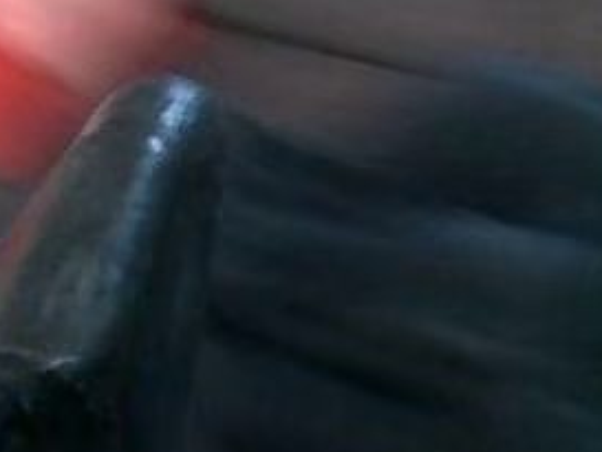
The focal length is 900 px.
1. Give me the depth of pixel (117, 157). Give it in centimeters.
7.4 centimeters
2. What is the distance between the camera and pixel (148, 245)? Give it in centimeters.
6.7 centimeters
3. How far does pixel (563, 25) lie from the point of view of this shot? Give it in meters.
0.827 meters
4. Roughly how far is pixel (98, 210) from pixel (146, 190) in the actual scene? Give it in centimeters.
0.5 centimeters
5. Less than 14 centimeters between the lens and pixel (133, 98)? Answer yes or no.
Yes
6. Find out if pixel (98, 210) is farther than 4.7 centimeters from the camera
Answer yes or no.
Yes
